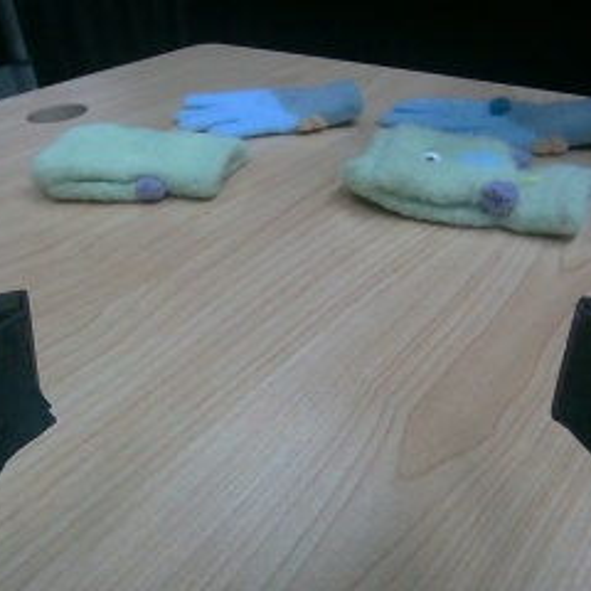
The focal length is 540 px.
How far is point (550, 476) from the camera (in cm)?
14.6
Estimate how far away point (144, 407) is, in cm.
17.4
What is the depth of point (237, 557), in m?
0.132
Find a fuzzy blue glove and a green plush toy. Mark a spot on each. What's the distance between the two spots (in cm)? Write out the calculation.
Fuzzy blue glove: at (254, 112), depth ≈ 37.8 cm
Green plush toy: at (439, 178), depth ≈ 25.2 cm
Difference in the image plane ≈ 11.3 cm
Depth difference = 37.8 - 25.2 = 12.6 cm
Distance = √(difference in the image plane² + depth difference²) = √(11.3² + 12.6²) = 16.9 cm
